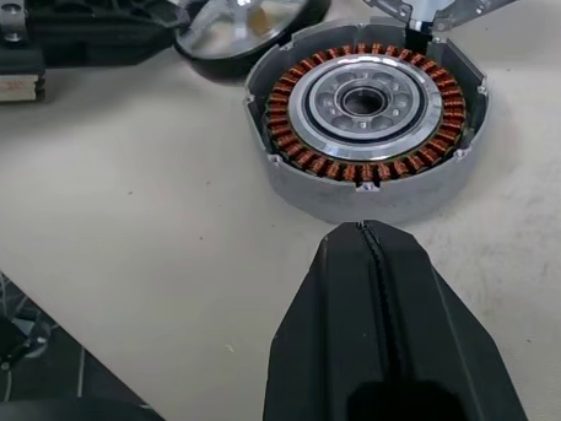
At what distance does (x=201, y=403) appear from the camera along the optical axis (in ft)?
0.523

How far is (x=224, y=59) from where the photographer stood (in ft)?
0.754

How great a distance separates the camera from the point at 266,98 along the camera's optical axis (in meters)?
0.201

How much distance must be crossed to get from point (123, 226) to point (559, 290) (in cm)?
16.4

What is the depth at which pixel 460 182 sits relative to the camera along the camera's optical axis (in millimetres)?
182

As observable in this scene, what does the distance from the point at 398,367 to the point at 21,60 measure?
21.4cm

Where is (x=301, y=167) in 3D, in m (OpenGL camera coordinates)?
(0.008, 0.016, -0.176)

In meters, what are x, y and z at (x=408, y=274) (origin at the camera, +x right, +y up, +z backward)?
(0.019, -0.010, -0.073)

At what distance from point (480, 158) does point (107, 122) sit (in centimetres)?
17.1

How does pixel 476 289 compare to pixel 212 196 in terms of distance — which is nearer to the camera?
pixel 476 289

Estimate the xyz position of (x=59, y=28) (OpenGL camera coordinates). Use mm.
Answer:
(-100, 82, -218)

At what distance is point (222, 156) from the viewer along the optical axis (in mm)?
215

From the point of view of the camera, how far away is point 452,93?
18.7 cm

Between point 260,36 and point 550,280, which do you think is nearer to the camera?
point 550,280

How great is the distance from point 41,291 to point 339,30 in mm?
164

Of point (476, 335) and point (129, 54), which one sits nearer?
point (476, 335)

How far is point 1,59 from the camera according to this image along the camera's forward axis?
20.8 centimetres

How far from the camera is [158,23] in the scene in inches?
9.34

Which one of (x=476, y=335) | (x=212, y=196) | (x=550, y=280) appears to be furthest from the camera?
(x=212, y=196)

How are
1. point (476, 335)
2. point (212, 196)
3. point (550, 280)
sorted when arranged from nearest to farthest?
point (476, 335) → point (550, 280) → point (212, 196)

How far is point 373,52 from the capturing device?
0.208m

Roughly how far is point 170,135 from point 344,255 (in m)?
0.163

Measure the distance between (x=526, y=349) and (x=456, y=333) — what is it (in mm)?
107
